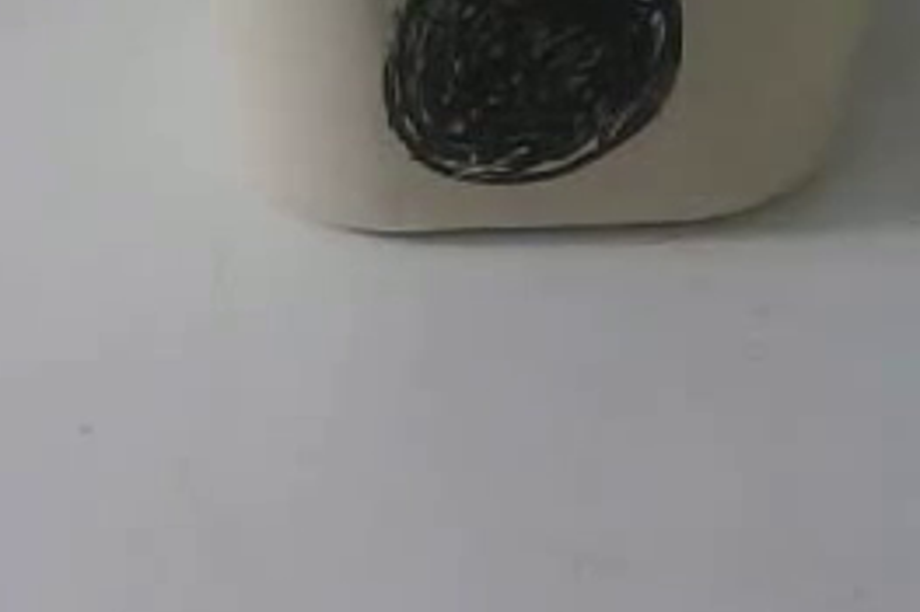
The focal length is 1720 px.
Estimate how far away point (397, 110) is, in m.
0.375
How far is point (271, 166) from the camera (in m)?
0.406
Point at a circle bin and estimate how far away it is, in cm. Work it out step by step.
Location: (547, 152)
Edge pixels: (218, 15), (865, 15)
Apparent size = 865 - 218 = 647 px
Real size: about 13.8 cm
Depth = focal length * real size / apparent size = 1720 * 13.8 / 647 = 36.7 cm
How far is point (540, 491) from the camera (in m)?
0.337
